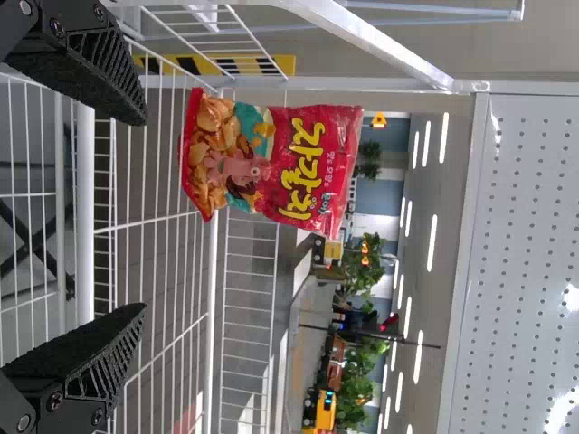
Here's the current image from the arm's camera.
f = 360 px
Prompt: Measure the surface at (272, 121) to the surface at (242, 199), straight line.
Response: Approximately 10.1cm.

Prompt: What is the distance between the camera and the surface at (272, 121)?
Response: Looks like 42.0cm.

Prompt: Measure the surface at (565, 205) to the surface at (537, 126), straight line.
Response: My estimate is 10.4cm.

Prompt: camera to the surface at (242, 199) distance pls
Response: Around 44.4cm.

